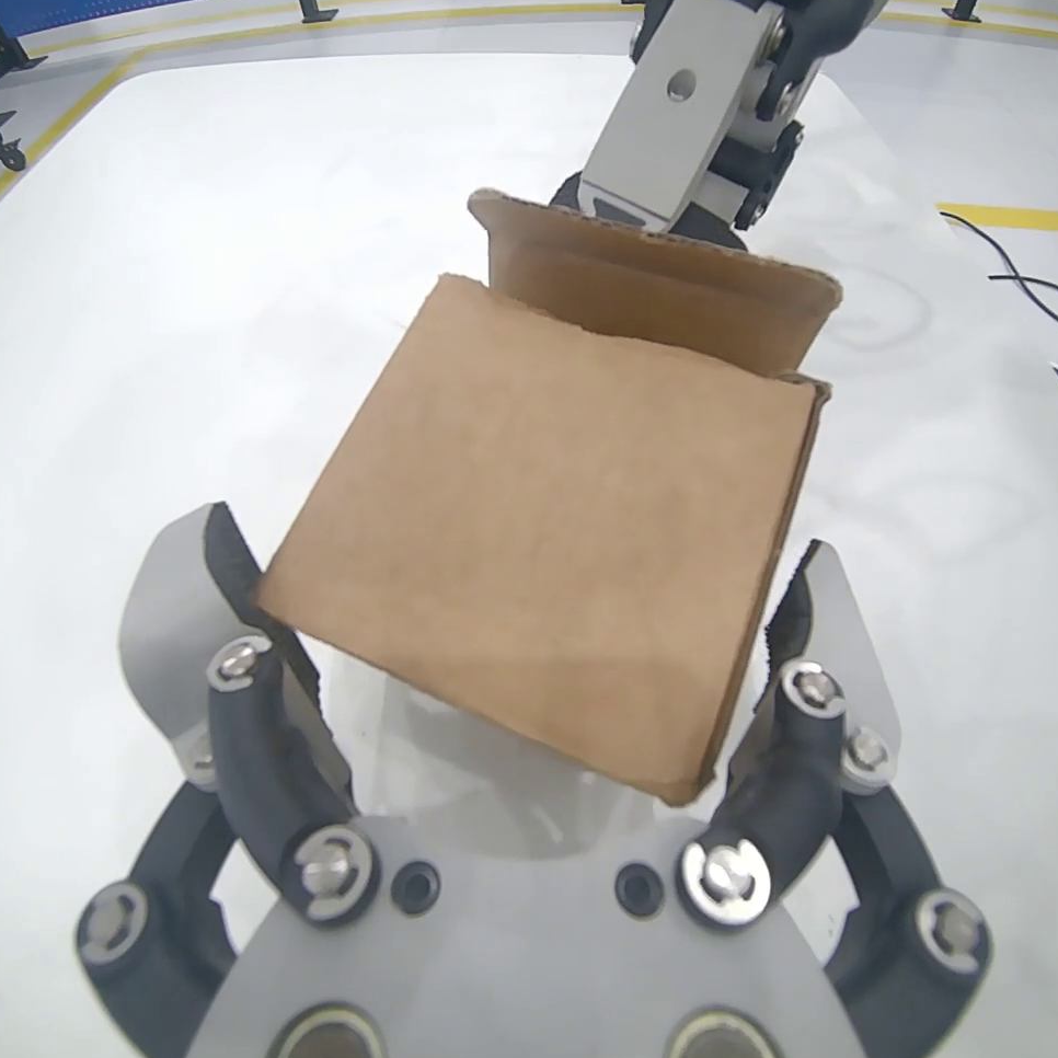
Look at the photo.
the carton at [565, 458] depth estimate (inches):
4.1
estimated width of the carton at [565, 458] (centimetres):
8.9
